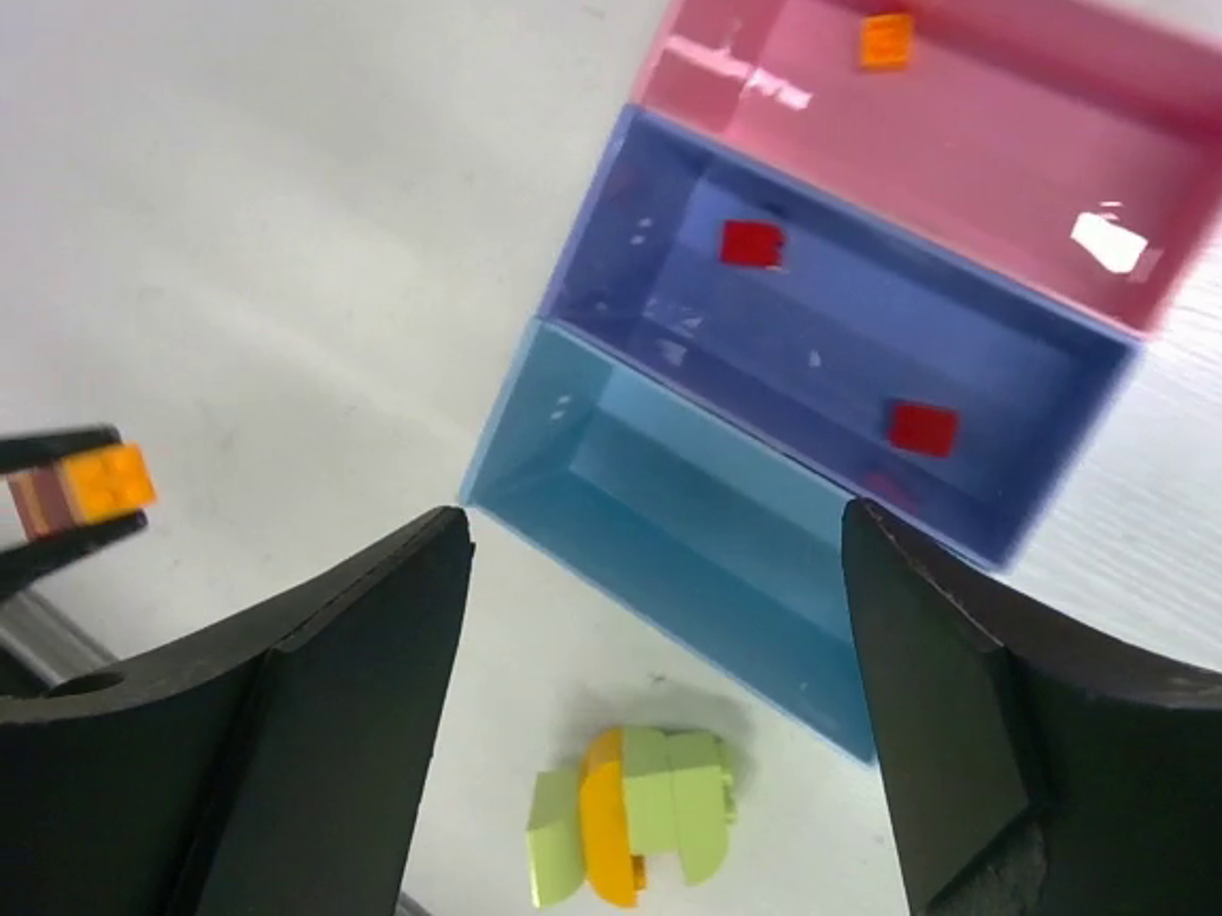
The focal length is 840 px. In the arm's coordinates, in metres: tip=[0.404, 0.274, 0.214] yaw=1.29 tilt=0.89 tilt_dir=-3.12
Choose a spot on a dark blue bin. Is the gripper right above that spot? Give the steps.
Dark blue bin: at (829, 332)
Going straight down, the gripper lands at: (797, 461)
Offset right in the picture ≈ -0.002 m
Offset up in the picture ≈ 0.042 m
Picture right, in the arm's axes = (cos(yaw), sin(yaw)) = (cos(1.29), sin(1.29)) = (0.277, 0.961)
Picture up, in the arm's axes = (-sin(yaw), cos(yaw)) = (-0.961, 0.277)
Move = offset right · picture right + offset up · picture up = -0.002 · (0.277, 0.961) + 0.042 · (-0.961, 0.277) = (-0.041, 0.010) m
Target = tip + move = (0.404, 0.274) + (-0.041, 0.010) = (0.363, 0.284) m
Distance to move = √((-0.041)² + 0.010²) = 0.042 m
Lined up (within 0.02 m)? 0.042 ≥ 0.02, so no
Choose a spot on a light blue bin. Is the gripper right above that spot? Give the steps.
Light blue bin: at (704, 523)
Going straight down, the gripper lands at: (797, 461)
Offset right in the picture ≈ -0.054 m
Offset up in the picture ≈ -0.032 m
Picture right, in the arm's axes = (cos(yaw), sin(yaw)) = (cos(1.29), sin(1.29)) = (0.277, 0.961)
Picture up, in the arm's axes = (-sin(yaw), cos(yaw)) = (-0.961, 0.277)
Move = offset right · picture right + offset up · picture up = -0.054 · (0.277, 0.961) + (-0.032) · (-0.961, 0.277) = (0.016, -0.061) m
Target = tip + move = (0.404, 0.274) + (0.016, -0.061) = (0.420, 0.213) m
Distance to move = √(0.016² + (-0.061)²) = 0.063 m
Lined up (within 0.02 m)? 0.063 ≥ 0.02, so no
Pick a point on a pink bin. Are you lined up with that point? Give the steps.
Pink bin: at (1021, 139)
Going straight down, the gripper lands at: (797, 461)
Offset right in the picture ≈ 0.066 m
Offset up in the picture ≈ 0.106 m
Picture right, in the arm's axes = (cos(yaw), sin(yaw)) = (cos(1.29), sin(1.29)) = (0.277, 0.961)
Picture up, in the arm's axes = (-sin(yaw), cos(yaw)) = (-0.961, 0.277)
Move = offset right · picture right + offset up · picture up = 0.066 · (0.277, 0.961) + 0.106 · (-0.961, 0.277) = (-0.084, 0.093) m
Target = tip + move = (0.404, 0.274) + (-0.084, 0.093) = (0.320, 0.367) m
Distance to move = √((-0.084)² + 0.093²) = 0.125 m
Lined up (within 0.02 m)? 0.125 ≥ 0.02, so no
